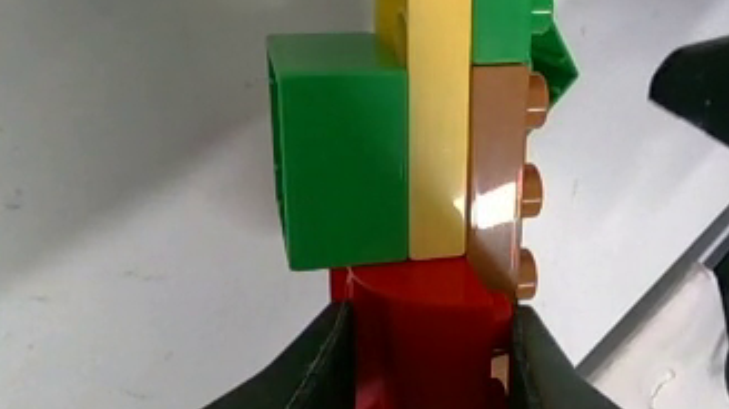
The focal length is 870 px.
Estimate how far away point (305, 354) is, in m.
0.117
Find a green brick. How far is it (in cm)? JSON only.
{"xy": [338, 85], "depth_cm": 12.5}
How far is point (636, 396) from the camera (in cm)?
32.8
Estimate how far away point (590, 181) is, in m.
0.273
